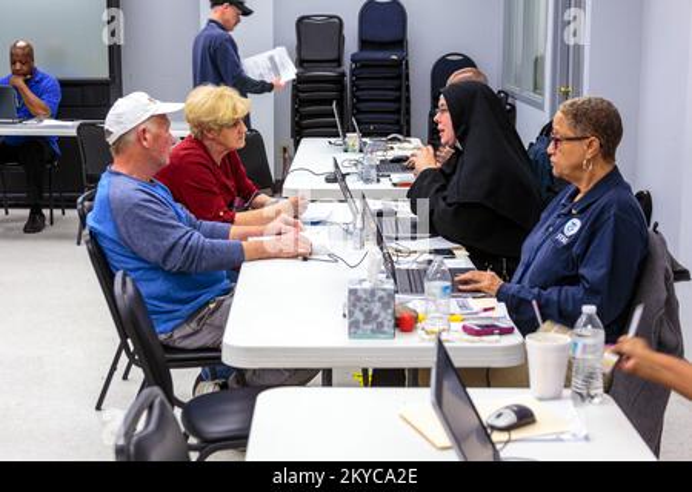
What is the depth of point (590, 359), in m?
2.613
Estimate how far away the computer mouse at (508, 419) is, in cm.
242.6
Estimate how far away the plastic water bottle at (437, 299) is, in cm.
320.5
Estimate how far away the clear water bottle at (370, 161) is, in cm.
587.9
